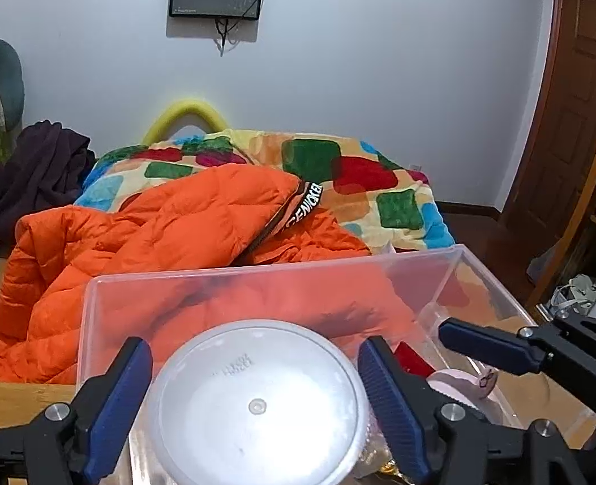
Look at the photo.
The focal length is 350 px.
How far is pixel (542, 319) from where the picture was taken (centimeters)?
around 128.3 centimeters

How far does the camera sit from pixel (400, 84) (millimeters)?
around 1706 millimeters

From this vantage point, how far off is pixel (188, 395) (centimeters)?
around 8.9 centimeters

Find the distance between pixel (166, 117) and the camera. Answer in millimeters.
around 1502 millimeters

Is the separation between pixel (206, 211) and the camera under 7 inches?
no

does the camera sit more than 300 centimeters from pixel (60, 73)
no

